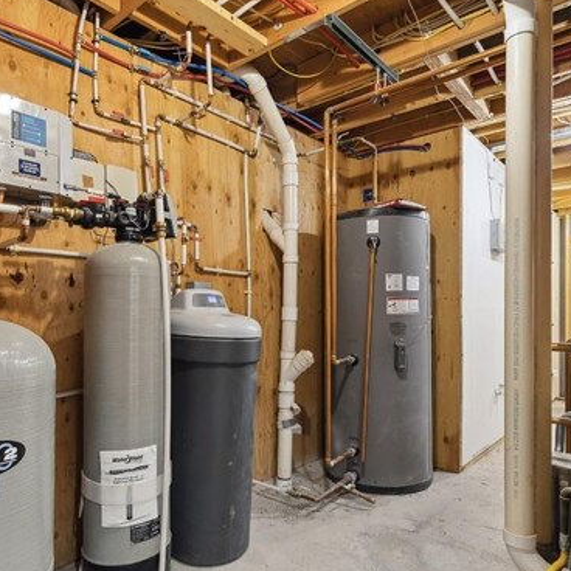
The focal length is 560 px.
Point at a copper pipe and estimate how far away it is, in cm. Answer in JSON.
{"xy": [328, 295], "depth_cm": 324.0}
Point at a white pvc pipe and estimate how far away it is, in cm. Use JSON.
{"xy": [287, 273], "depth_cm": 310.5}
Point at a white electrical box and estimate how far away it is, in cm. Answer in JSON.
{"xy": [14, 146], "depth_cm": 199.1}
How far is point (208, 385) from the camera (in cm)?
226.3
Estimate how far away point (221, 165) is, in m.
2.97
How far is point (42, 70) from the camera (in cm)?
222.3
